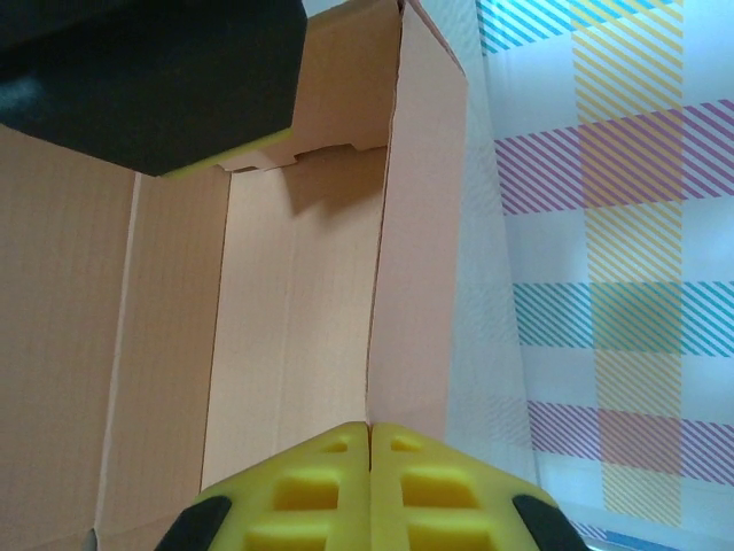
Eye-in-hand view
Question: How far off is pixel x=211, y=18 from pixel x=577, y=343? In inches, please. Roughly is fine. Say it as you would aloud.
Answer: Twenty-two inches.

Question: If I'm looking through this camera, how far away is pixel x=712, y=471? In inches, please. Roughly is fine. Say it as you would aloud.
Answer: Twenty-one inches.

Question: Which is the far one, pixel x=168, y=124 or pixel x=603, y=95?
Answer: Pixel x=603, y=95.

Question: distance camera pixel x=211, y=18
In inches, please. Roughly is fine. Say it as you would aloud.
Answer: Three inches.

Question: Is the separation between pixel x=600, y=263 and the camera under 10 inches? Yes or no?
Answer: No.

